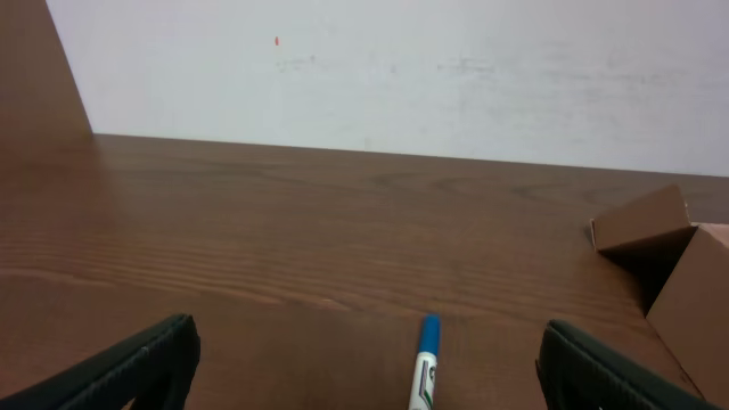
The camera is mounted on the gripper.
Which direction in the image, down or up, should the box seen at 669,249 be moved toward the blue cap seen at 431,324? down
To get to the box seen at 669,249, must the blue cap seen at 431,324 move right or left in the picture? right
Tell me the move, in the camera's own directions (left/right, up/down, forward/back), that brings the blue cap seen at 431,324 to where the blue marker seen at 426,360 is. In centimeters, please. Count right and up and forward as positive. -1.0, -1.5, -3.7
